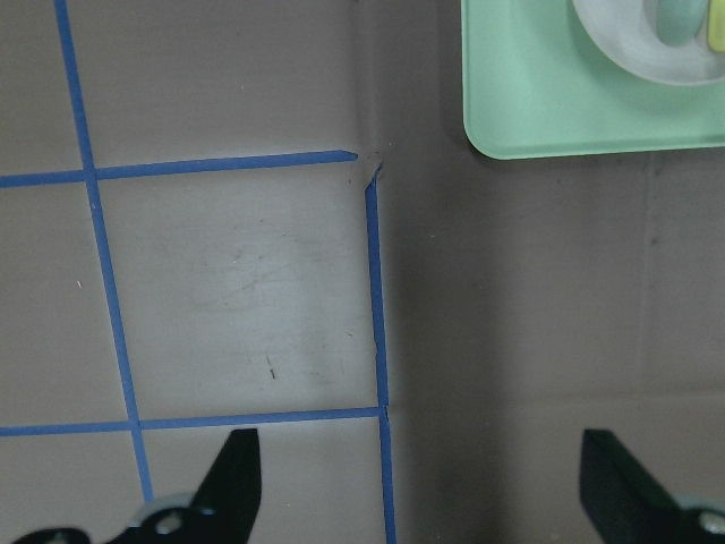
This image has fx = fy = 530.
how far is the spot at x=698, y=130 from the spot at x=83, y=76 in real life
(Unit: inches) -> 20.1 in
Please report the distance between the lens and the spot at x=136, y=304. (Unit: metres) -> 0.483 m
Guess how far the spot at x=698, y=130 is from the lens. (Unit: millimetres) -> 441 mm
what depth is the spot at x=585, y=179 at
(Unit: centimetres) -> 45.3 cm
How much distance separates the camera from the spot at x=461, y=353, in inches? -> 19.4 in
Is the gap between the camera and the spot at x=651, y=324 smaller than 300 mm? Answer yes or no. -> no
